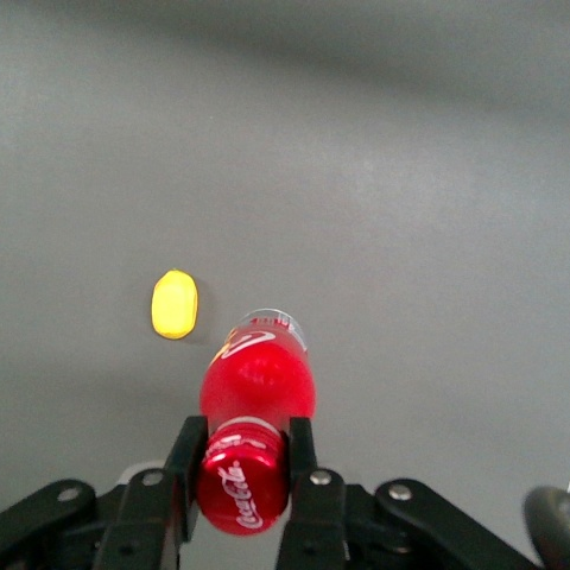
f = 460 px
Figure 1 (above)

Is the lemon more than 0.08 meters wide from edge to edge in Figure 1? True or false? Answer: false
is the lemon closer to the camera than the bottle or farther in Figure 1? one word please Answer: farther
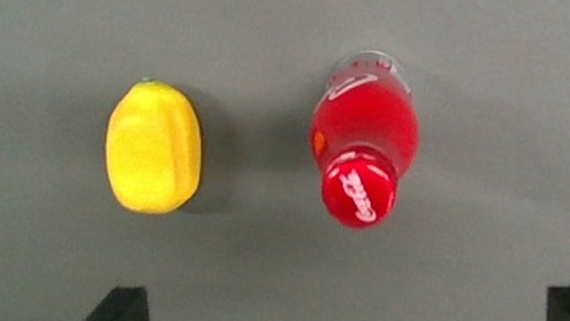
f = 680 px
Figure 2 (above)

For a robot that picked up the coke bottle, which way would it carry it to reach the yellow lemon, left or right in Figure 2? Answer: left
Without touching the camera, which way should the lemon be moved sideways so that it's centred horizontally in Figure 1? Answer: right
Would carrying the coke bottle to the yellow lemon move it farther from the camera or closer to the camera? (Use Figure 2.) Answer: farther
